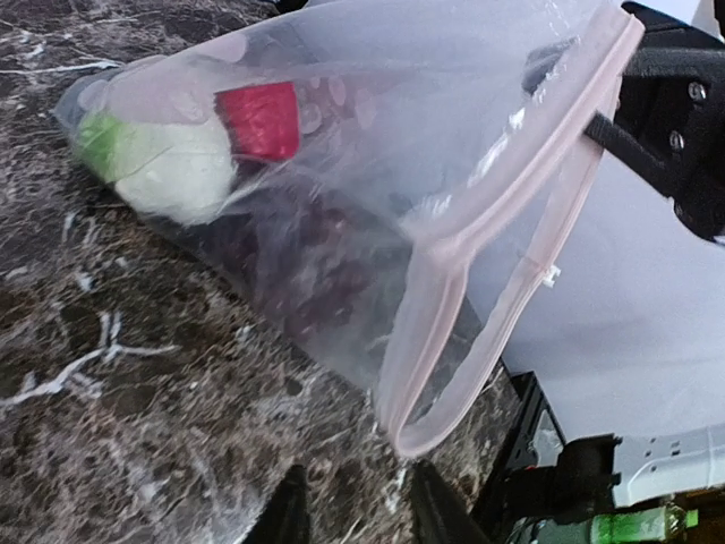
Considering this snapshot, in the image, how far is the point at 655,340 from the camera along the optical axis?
435 millimetres

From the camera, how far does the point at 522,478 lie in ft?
1.23

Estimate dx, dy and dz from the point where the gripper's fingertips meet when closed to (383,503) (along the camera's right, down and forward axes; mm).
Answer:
(24, 143, 201)

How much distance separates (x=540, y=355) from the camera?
55.0cm

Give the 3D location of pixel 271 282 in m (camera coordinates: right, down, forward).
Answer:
(-0.064, 0.007, 0.303)

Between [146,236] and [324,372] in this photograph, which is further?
[324,372]

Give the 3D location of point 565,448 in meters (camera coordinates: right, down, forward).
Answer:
(0.233, 0.191, 0.352)

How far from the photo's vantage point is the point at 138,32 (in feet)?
0.99

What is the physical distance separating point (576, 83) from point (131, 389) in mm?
262

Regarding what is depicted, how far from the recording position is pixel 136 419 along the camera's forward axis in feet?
0.66

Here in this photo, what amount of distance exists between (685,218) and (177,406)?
0.29 meters

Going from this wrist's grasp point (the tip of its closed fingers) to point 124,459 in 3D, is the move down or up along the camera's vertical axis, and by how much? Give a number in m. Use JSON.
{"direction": "down", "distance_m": 0.057}

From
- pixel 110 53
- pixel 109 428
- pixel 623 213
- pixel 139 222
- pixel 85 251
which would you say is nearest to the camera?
pixel 109 428

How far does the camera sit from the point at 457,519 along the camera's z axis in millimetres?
64

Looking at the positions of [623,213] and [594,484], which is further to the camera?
[623,213]

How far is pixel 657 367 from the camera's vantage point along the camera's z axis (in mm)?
442

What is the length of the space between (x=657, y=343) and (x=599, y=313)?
0.348 ft

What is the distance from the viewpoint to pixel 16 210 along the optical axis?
0.19 meters

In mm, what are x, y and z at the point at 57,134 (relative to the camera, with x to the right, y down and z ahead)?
(-223, -105, 221)

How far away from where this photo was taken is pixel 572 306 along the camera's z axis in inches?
19.58

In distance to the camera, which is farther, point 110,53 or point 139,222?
point 110,53

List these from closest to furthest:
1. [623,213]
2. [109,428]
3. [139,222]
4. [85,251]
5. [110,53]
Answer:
[109,428], [85,251], [139,222], [110,53], [623,213]

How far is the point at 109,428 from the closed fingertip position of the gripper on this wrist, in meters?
0.18

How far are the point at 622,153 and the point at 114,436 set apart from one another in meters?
0.29

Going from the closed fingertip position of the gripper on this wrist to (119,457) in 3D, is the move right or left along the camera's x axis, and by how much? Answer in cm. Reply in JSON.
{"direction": "left", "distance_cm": 14.1}

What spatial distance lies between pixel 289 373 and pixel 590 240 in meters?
0.42

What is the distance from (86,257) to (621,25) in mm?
295
